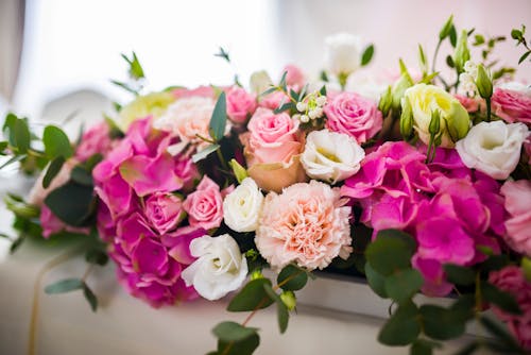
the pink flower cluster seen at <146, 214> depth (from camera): 410 millimetres
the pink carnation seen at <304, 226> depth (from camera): 354 millimetres
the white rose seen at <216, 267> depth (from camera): 373 millimetres
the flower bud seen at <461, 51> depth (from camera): 417 millimetres
